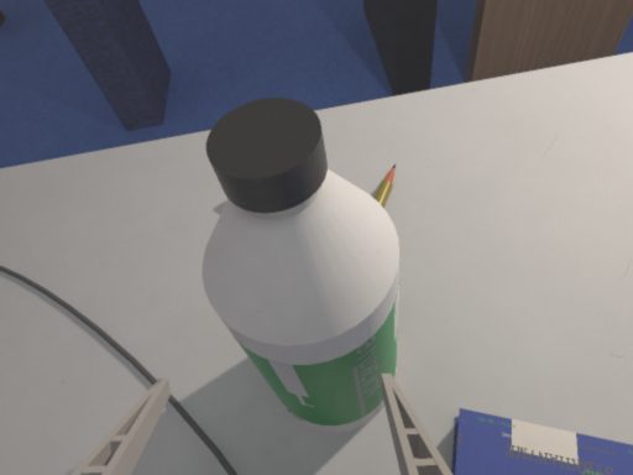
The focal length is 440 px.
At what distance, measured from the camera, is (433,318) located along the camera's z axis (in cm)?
26.1

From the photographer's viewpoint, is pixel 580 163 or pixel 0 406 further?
pixel 580 163

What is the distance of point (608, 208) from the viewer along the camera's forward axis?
0.947 feet

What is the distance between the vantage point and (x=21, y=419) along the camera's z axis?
26.0 centimetres

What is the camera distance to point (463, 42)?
166.1 cm

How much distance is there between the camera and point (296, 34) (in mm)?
1858

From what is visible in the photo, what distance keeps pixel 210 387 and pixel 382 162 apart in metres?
0.203

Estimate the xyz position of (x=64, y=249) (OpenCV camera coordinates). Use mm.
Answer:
(-191, 9, 333)

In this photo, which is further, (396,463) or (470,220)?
(470,220)

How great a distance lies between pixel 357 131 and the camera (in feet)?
1.196

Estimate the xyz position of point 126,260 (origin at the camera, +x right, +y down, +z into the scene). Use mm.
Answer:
(-138, 17, 319)

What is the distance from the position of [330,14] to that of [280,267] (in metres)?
2.042

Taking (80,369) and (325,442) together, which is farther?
(80,369)

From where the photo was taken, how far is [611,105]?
1.122ft

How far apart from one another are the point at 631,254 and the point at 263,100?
259 mm

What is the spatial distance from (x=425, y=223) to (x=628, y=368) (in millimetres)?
138

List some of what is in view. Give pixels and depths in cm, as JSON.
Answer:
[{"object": "bottle", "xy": [302, 266], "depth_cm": 12.4}]

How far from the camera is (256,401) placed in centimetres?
24.7
